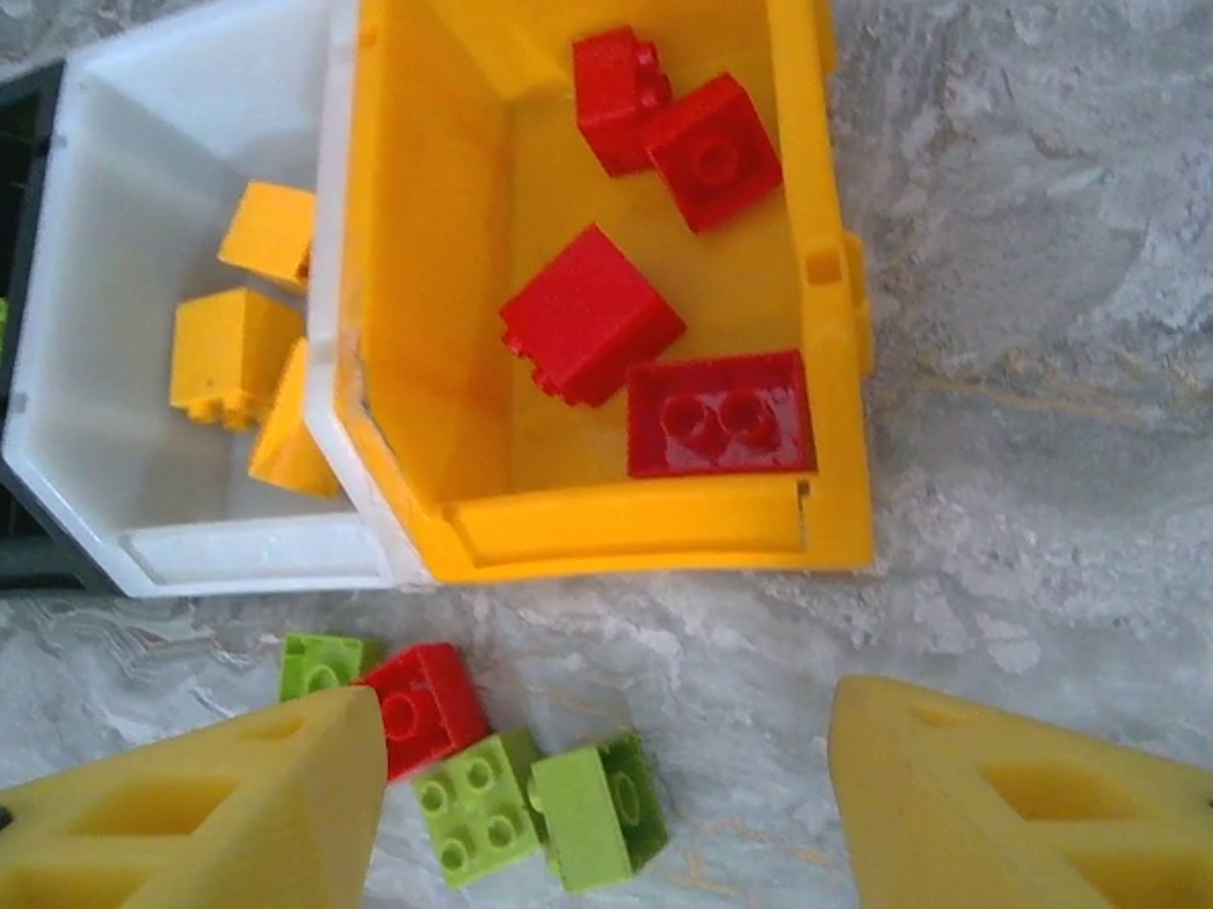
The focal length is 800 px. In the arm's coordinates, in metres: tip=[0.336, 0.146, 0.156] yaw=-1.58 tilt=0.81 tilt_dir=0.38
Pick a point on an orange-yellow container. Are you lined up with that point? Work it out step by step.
Orange-yellow container: at (637, 524)
Going straight down, the gripper lands at: (799, 679)
Offset right in the picture: about -0.029 m
Offset up in the picture: about 0.039 m
Picture right, in the arm's axes = (cos(yaw), sin(yaw)) = (cos(-1.58), sin(-1.58)) = (-0.009, -1.000)
Picture up, in the arm's axes = (-sin(yaw), cos(yaw)) = (1.000, -0.009)
Move = offset right * picture right + offset up * picture up = -0.029 * (-0.009, -1.000) + 0.039 * (1.000, -0.009) = (0.039, 0.029) m
Target = tip + move = (0.336, 0.146) + (0.039, 0.029) = (0.375, 0.175) m
Length of the move = sqrt(0.039^2 + 0.029^2) = 0.049 m
Lined up (within 0.02 m)? 0.049 >= 0.02, so no
